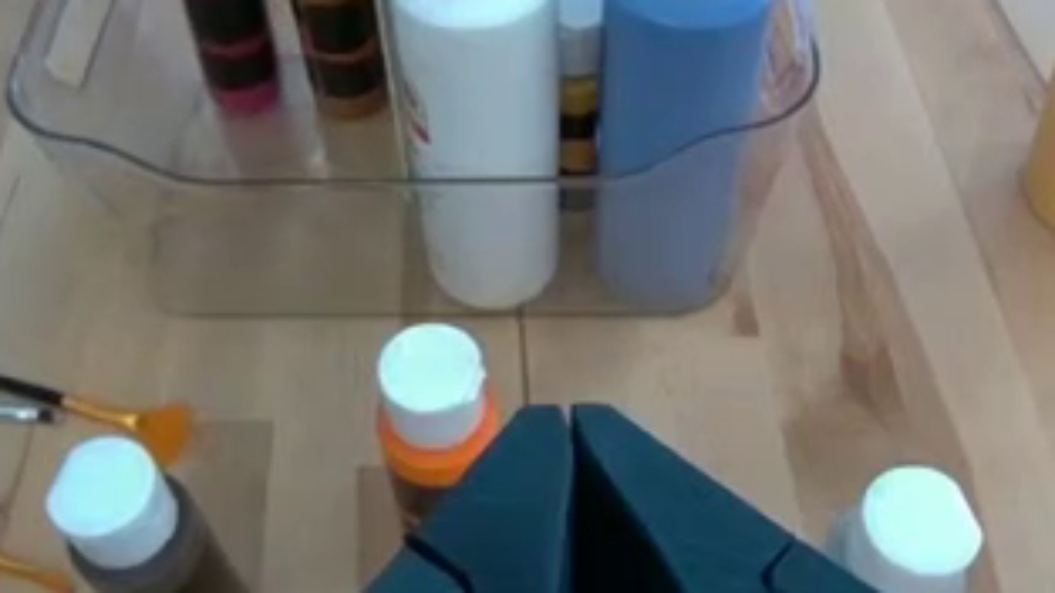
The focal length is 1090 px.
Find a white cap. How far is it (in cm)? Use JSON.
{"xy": [109, 496], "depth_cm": 26.1}
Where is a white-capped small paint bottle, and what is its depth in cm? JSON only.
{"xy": [905, 540], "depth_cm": 24.3}
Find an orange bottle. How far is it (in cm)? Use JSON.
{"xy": [439, 419], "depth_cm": 27.4}
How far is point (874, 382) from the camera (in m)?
0.382
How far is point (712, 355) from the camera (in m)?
0.392
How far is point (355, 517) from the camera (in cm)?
36.2
